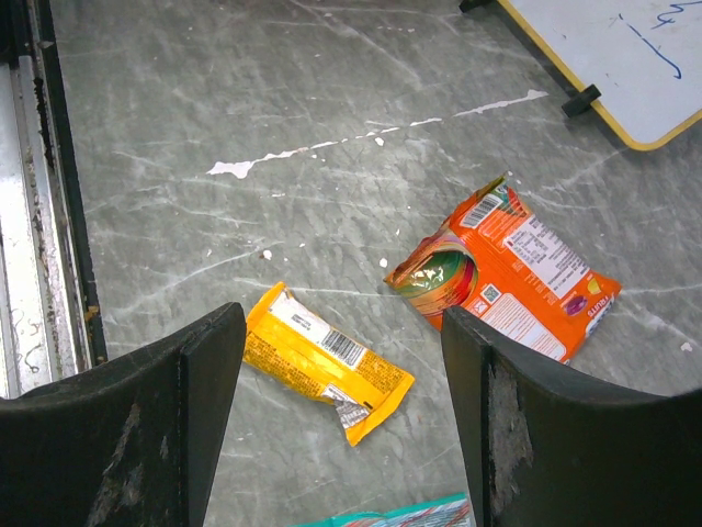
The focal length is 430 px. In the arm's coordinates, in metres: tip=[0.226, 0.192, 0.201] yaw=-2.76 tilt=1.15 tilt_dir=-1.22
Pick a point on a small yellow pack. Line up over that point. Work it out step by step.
Small yellow pack: at (293, 346)
Where the gripper would land: (335, 346)
Offset right in the image ≈ -0.030 m
Offset up in the image ≈ -0.001 m
Image right, in the arm's axes = (cos(yaw), sin(yaw)) = (cos(-2.76), sin(-2.76)) = (-0.928, -0.372)
Image up, in the arm's axes = (-sin(yaw), cos(yaw)) = (0.372, -0.928)
Move = offset right · image right + offset up · image up = -0.030 · (-0.928, -0.372) + (-0.001) · (0.372, -0.928) = (0.027, 0.012) m
Goal = tip + move = (0.226, 0.192) + (0.027, 0.012) = (0.253, 0.204) m
Length of the move = √(0.027² + 0.012²) = 0.030 m
Lined up to begin with (within 0.02 m)? 0.030 ≥ 0.02, so no
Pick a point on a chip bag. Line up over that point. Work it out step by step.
Chip bag: at (494, 260)
Where the gripper would land: (335, 346)
Offset right in the image ≈ 0.119 m
Offset up in the image ≈ 0.064 m
Image right, in the arm's axes = (cos(yaw), sin(yaw)) = (cos(-2.76), sin(-2.76)) = (-0.928, -0.372)
Image up, in the arm's axes = (-sin(yaw), cos(yaw)) = (0.372, -0.928)
Move = offset right · image right + offset up · image up = 0.119 · (-0.928, -0.372) + 0.064 · (0.372, -0.928) = (-0.087, -0.104) m
Goal = tip + move = (0.226, 0.192) + (-0.087, -0.104) = (0.139, 0.088) m
Length of the move = √((-0.087)² + (-0.104)²) = 0.136 m
Lined up to begin with (within 0.02 m)? 0.136 ≥ 0.02, so no
